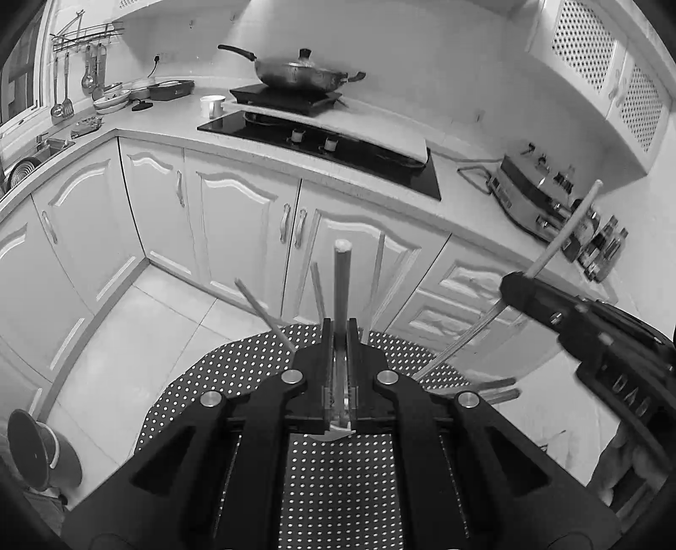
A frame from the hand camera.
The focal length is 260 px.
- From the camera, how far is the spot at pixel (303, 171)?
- Approx. 58.6cm
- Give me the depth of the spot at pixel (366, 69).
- Approx. 82.6cm
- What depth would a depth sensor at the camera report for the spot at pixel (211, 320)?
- Approx. 102.7cm
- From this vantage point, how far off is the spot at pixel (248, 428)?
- Approx. 5.4cm
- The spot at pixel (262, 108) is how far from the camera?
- Approx. 62.2cm
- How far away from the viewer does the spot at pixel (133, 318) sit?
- Approx. 89.7cm
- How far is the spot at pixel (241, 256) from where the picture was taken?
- Approx. 85.4cm
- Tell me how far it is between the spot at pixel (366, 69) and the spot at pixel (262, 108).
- Approx. 50.7cm
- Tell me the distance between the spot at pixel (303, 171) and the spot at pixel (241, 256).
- Approx. 41.8cm
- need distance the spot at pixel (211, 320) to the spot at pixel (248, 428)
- Approx. 113.4cm
